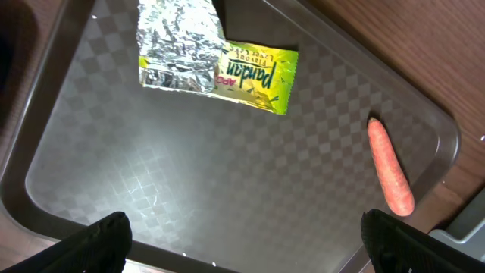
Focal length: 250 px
the small orange carrot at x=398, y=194 lateral side relative to the gripper ... Right
the small orange carrot forward separation from fingertips along the approach axis ... 153 mm
finger-to-brown tray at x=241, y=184 gap ... 170 mm
